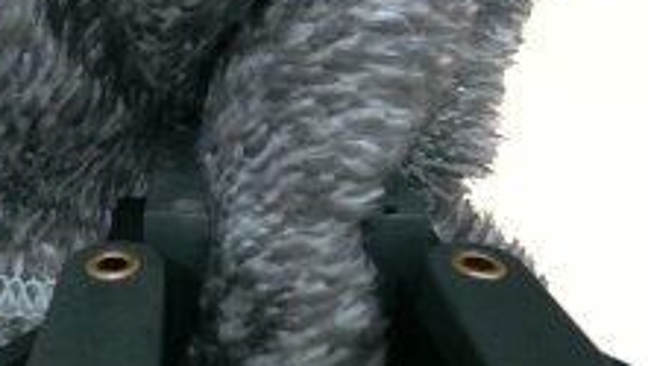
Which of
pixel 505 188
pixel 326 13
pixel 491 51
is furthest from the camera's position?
pixel 505 188

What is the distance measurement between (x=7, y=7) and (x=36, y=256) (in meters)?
0.043

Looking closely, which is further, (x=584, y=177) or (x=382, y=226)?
(x=584, y=177)

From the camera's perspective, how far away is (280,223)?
0.255 feet

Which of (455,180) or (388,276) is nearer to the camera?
(388,276)

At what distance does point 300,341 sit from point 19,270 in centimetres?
4.9

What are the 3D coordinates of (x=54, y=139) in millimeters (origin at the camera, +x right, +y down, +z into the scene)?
(-39, -6, 88)

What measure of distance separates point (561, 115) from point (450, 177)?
0.185 m

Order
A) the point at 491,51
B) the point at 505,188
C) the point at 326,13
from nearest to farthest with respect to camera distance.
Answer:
1. the point at 326,13
2. the point at 491,51
3. the point at 505,188

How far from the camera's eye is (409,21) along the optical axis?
78mm

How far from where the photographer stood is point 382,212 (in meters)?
0.082

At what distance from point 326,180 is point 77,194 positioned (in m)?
0.045

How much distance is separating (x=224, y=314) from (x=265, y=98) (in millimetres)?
27

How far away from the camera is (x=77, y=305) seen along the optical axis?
0.205ft

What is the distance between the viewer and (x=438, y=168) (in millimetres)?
103

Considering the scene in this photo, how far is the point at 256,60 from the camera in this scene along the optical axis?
0.081 meters

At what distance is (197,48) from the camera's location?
8.4 centimetres

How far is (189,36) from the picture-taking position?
82mm

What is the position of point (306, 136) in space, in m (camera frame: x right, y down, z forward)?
(-0.002, -0.006, 0.078)

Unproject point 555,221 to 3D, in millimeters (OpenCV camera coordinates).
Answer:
(83, 13, 255)

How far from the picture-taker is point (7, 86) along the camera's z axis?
7.9cm

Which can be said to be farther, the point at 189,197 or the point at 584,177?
the point at 584,177
